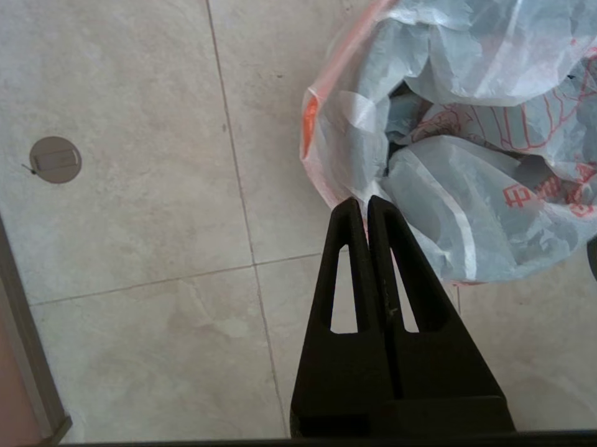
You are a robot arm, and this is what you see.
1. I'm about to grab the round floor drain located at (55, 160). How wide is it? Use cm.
Approximately 6.3 centimetres.
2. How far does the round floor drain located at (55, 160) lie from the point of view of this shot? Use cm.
51.6 centimetres, roughly.
